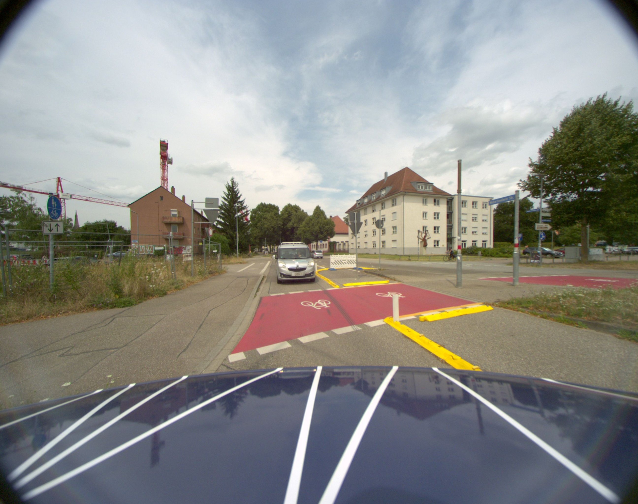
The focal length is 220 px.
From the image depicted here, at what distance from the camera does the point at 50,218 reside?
44.9 metres

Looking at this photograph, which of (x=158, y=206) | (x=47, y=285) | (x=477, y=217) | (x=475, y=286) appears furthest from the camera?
(x=477, y=217)

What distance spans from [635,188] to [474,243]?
115ft

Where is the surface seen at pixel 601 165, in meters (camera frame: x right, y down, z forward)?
(18.53, -5.90, 14.78)

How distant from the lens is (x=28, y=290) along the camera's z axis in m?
5.33

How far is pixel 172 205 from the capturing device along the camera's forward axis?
40510 mm

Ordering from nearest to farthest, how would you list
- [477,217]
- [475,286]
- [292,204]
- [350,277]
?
[475,286]
[350,277]
[477,217]
[292,204]

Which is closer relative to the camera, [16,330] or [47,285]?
[16,330]

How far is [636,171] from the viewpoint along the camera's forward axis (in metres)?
14.0

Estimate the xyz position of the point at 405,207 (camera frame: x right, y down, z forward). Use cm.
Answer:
(1573, -864, 4158)

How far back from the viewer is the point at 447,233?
44.6 meters

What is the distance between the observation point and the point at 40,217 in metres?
43.8

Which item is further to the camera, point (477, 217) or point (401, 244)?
point (477, 217)

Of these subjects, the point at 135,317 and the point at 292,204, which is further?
the point at 292,204

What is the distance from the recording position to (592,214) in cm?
1694

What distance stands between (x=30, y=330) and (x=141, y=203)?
44035 millimetres

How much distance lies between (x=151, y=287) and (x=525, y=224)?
91473mm

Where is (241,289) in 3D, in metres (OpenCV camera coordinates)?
(-3.13, 1.40, 8.92)

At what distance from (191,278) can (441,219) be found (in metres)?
46.0

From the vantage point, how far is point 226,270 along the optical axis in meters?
14.6

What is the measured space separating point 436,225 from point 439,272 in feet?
113

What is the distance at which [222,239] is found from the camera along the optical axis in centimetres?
4699

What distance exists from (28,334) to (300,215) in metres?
73.7
